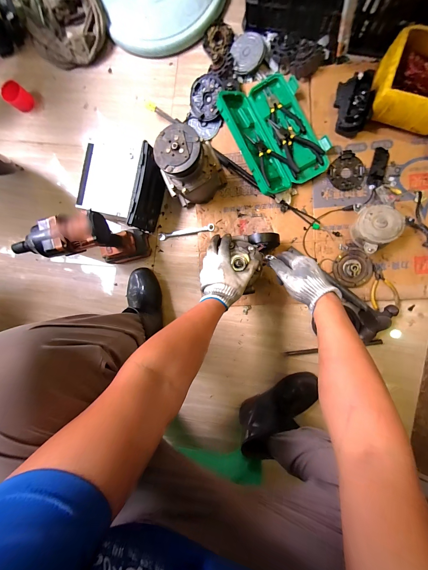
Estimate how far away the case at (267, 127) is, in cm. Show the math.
Edges: (253, 86), (304, 183)
Real size across the view: about 28.6 cm
Size in the image = sqrt((304 - 253)^2 + (183 - 86)^2) = 110 px
Focal length: about 230 px
Distance = focal length * real size / size in the image = 230 * 28.6 / 110 = 59.8 cm
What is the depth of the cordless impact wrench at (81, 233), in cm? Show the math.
Edges: (13, 244), (148, 256)
Real size across the view: about 33.8 cm
Size in the image = sqrt((148 - 13)^2 + (256 - 244)^2) = 136 px
Distance = focal length * real size / size in the image = 230 * 33.8 / 136 = 57.2 cm
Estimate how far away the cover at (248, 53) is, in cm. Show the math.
Edges: (247, 32), (247, 74)
Real size across the view: about 11.6 cm
Size in the image = 74 - 32 = 42 px
Distance = focal length * real size / size in the image = 230 * 11.6 / 42 = 63.5 cm
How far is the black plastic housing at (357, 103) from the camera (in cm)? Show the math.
Edges: (359, 71), (347, 137)
Real size across the view: about 17.0 cm
Size in the image = sqrt((359 - 347)^2 + (137 - 71)^2) = 67 px
Distance = focal length * real size / size in the image = 230 * 17.0 / 67 = 58.4 cm
